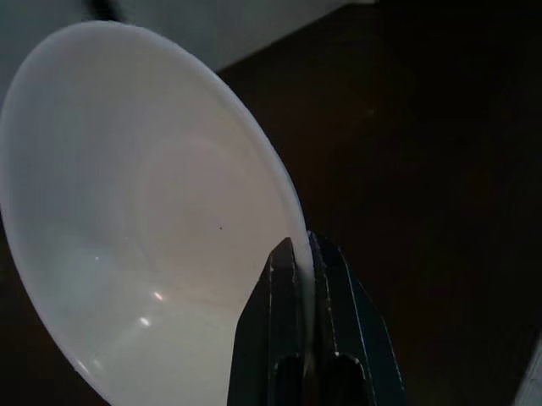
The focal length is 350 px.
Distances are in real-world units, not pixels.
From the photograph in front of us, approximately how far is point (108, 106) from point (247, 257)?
2.89 inches

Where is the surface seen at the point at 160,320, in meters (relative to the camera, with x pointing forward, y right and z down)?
(0.154, -0.051, 0.053)

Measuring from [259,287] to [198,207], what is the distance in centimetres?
6.1

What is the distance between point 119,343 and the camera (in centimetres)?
15.2

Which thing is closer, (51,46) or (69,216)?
(51,46)

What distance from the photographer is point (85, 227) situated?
0.155 metres

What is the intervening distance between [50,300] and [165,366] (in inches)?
2.35

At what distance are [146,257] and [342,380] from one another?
4.57 inches

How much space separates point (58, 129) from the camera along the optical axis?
5.18 inches

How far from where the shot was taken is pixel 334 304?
0.072m

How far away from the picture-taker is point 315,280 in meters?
0.080

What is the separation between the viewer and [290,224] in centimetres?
8.2

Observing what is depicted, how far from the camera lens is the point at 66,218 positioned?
0.502ft

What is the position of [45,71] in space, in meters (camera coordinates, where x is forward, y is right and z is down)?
(0.111, -0.074, -0.042)

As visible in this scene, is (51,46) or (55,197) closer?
(51,46)

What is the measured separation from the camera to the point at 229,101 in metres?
0.079

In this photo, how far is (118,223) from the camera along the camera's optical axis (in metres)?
0.154

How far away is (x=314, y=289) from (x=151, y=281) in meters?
0.103

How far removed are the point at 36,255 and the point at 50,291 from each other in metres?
0.017

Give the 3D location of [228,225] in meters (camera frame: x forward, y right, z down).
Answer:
(0.127, -0.016, 0.009)
